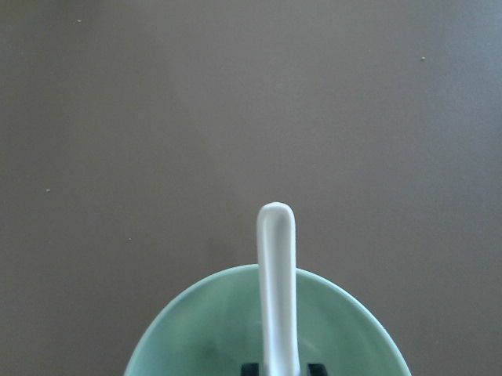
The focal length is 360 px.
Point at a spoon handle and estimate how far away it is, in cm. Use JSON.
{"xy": [276, 235], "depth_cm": 24.7}
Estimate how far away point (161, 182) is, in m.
0.287
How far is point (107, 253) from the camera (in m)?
0.267
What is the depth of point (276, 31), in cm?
34.0
